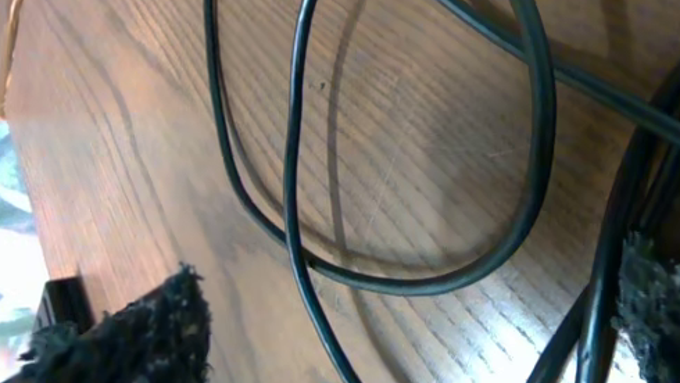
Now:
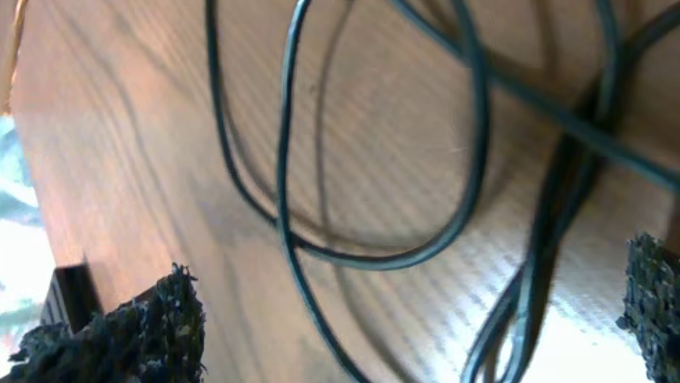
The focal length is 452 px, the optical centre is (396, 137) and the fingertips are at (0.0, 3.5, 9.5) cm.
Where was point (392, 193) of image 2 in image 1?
[416, 203]
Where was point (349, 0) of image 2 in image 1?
out of view
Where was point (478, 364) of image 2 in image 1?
out of view
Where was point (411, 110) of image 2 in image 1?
[438, 107]
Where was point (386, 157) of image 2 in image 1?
[408, 161]
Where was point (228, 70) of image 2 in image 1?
[228, 66]
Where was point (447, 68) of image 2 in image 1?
[482, 57]
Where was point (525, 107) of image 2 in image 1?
[582, 102]
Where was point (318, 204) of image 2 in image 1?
[331, 217]
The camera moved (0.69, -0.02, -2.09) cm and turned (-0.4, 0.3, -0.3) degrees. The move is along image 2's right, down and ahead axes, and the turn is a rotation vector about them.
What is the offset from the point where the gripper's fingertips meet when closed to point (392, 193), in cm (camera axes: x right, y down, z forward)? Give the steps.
Match in image 1: (416, 203)
Lens distortion: small
With the camera's turn undone = (416, 203) rotated by (0.4, -0.3, 0.3) degrees = (413, 200)
Parallax in x = 413 - 392 = 21 px
Pixels from centre = 413 - 396 = 17 px
Depth = (focal length × move right - pixels from centre × move ahead) / parallax = (452 × 0.69 - 17 × (-2.09)) / 21 = (311.88 - (-35.53)) / 21 = 347.41 / 21 = 16.5 cm
Right of the camera = (x - centre x) × depth / focal length = (392 - 396) × 16.5 / 452 = -0.1 cm
Down from the camera = (y - centre y) × depth / focal length = (193 - 137) × 16.5 / 452 = 2.0 cm
From the fingertips = (right, down, depth) - fingertips = (-0.1, 2.0, 16.5) - (0.0, 3.5, 9.5) = (-0.1, -1.5, 7.0) cm
Between the fingers? no
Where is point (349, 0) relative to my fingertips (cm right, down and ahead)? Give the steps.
Match in image 1: out of view, so can't triangulate
Depth ≈ 17.4 cm
Right of the camera = (x - centre x) × depth / focal length = (349 - 396) × 17.4 / 452 = -1.8 cm
Down from the camera = (y - centre y) × depth / focal length = (0 - 137) × 17.4 / 452 = -5.3 cm
From the fingertips = (right, down, depth) - fingertips = (-1.8, -5.3, 17.4) - (0.0, 3.5, 9.5) = (-1.8, -8.8, 7.9) cm
Between the fingers? no
